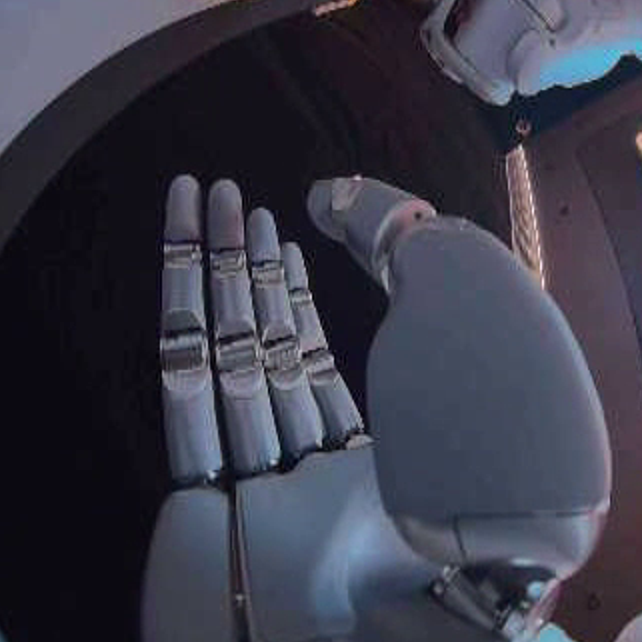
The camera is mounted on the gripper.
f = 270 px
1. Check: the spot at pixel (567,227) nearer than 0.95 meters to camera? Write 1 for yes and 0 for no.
0
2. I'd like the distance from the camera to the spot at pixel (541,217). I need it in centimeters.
It's roughly 152 centimeters from the lens.
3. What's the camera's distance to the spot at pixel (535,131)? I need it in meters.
About 1.76 meters.
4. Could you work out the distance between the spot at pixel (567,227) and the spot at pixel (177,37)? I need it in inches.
Around 85 inches.
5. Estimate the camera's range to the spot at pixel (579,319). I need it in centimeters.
109 centimeters, roughly.
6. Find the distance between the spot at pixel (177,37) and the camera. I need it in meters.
Roughly 0.20 meters from the viewpoint.
